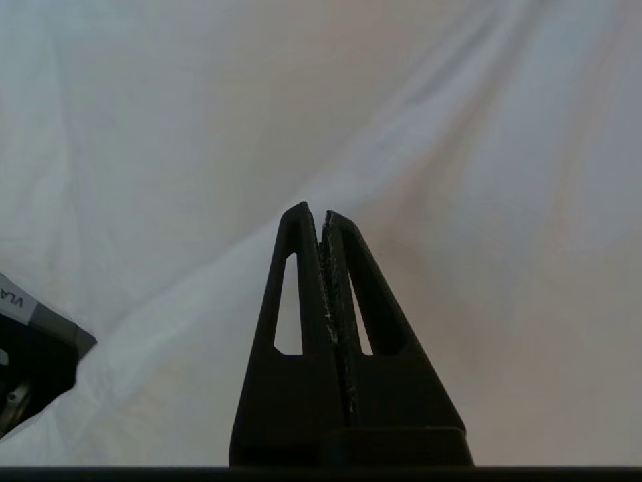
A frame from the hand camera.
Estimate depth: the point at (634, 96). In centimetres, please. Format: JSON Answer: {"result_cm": 17.2}
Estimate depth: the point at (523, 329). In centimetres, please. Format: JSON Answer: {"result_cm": 19.2}
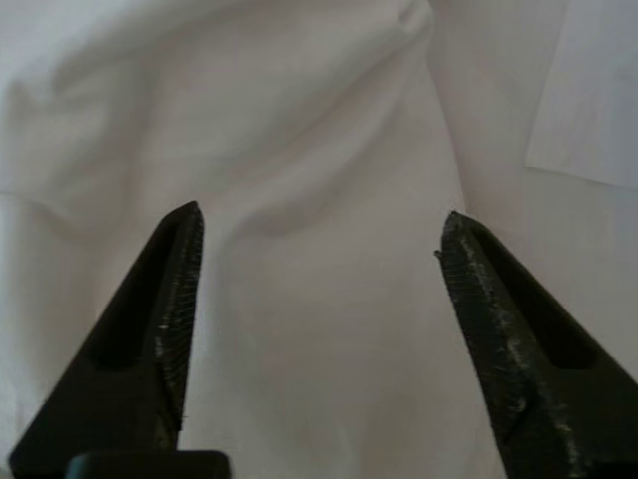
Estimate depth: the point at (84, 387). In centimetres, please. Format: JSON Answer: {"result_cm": 6.9}
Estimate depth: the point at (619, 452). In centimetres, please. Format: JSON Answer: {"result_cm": 6.6}
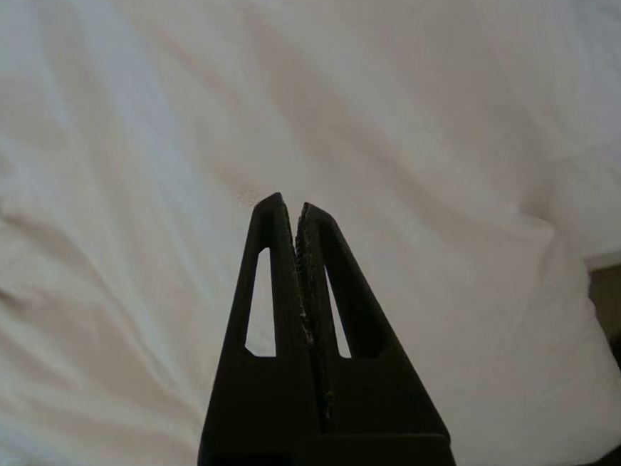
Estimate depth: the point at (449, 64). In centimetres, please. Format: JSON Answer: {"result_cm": 29.3}
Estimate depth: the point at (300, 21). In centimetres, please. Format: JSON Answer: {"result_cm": 29.2}
